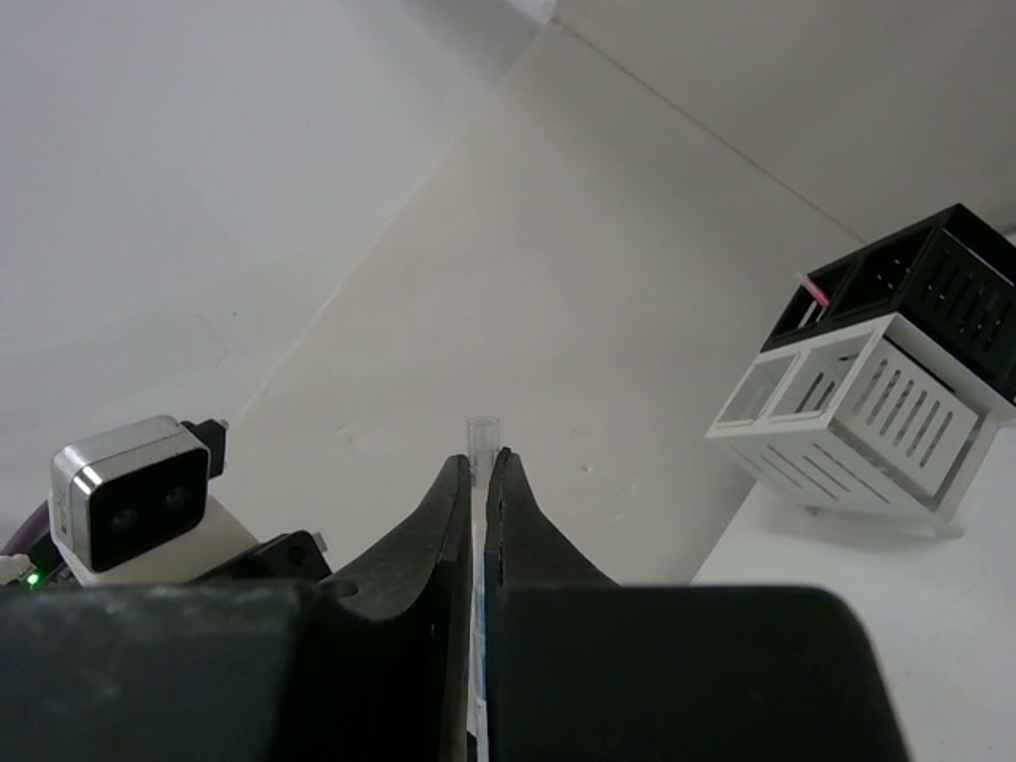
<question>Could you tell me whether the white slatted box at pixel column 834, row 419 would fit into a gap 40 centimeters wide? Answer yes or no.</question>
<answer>yes</answer>
